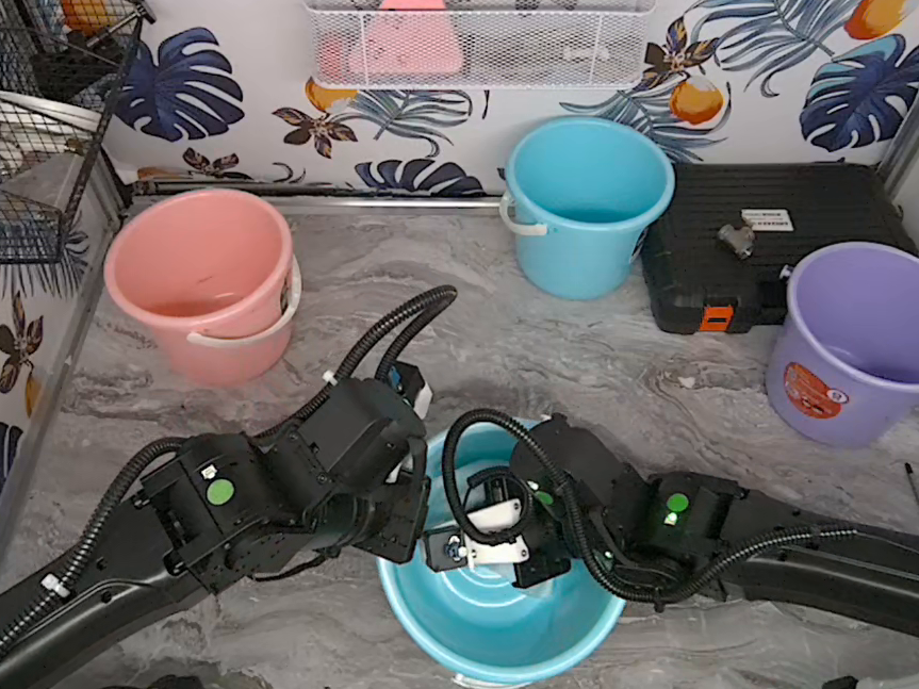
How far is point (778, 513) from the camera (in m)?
0.543
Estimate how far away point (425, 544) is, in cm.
65.0
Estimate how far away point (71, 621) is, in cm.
42.6
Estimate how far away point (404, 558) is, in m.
0.604
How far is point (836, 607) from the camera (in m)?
0.506
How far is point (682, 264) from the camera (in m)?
1.072
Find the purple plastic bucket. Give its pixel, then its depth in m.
(868, 332), 0.882 m
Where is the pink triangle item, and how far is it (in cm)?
(412, 25), 93.9 cm
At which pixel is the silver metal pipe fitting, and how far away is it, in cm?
(741, 240), 107.7 cm
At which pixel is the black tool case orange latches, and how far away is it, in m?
(718, 255), 1.082 m
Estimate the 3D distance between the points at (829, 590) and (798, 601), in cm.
2.7
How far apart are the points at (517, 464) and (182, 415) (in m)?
0.561
